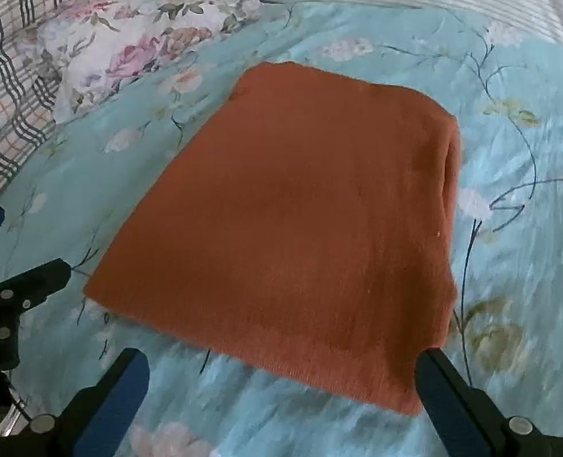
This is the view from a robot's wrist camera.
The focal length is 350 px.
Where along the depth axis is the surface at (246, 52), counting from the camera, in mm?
492
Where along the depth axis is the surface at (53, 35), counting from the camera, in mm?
460
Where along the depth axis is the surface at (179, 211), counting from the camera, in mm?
248
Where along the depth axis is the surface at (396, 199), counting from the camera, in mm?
218
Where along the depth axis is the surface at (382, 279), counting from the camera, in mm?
186
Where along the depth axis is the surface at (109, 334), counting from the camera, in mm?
224
